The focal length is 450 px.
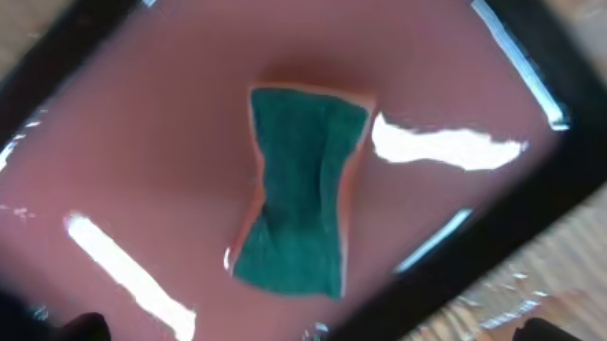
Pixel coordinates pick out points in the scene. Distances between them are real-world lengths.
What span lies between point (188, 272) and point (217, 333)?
3.7 cm

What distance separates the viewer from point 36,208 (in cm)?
21.4

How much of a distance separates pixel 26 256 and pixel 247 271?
0.11m

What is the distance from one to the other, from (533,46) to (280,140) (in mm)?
117

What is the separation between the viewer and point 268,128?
182 mm

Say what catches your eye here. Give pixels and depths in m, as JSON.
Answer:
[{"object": "green sponge", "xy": [301, 193], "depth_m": 0.189}]

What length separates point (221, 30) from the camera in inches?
7.58

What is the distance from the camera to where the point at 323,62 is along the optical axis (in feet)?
0.64

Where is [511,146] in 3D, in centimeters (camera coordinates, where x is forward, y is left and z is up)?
(20.2, -9.5, 1.1)

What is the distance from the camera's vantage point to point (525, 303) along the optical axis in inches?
9.04

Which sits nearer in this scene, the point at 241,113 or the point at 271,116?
the point at 271,116

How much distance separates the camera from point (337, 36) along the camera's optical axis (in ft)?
0.63

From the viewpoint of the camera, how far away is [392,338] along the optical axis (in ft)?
0.64

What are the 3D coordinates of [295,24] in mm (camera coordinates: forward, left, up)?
(191, 3, 62)

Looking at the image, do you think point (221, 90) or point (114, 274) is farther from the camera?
point (114, 274)

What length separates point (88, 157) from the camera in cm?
20.7

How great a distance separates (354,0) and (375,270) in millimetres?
125

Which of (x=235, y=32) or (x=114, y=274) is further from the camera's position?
(x=114, y=274)
